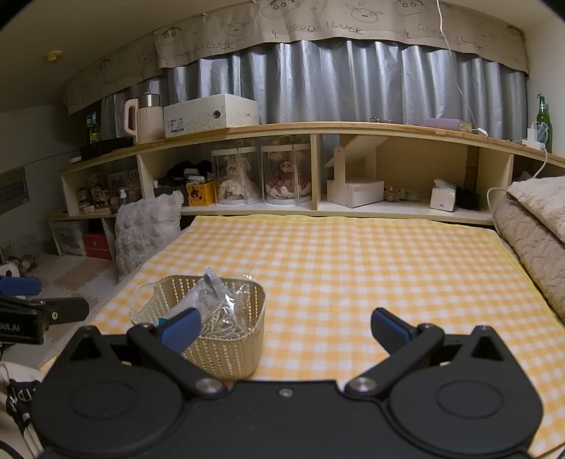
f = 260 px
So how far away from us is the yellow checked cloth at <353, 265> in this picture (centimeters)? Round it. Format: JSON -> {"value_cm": 60}
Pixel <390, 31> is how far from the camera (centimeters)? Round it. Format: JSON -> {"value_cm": 76}
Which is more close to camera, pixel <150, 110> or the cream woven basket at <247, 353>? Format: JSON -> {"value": "cream woven basket at <247, 353>"}
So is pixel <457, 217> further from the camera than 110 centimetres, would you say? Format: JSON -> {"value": false}
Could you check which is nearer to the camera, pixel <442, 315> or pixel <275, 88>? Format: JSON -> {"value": "pixel <442, 315>"}
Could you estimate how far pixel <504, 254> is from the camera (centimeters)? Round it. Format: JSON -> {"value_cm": 57}
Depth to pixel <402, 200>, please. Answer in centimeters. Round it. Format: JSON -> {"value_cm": 93}
